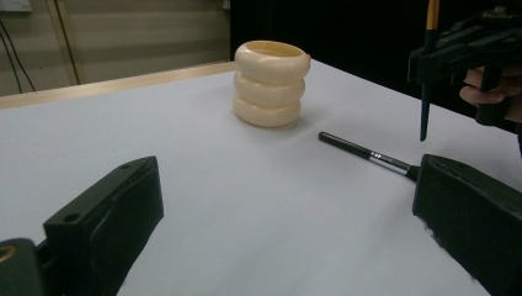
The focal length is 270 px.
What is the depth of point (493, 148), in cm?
40.6
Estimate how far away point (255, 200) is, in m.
0.262
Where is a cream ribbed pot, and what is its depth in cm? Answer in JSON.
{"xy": [271, 84], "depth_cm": 34.3}
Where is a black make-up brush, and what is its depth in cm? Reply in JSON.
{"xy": [367, 153], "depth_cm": 34.0}
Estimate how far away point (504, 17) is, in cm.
23.6
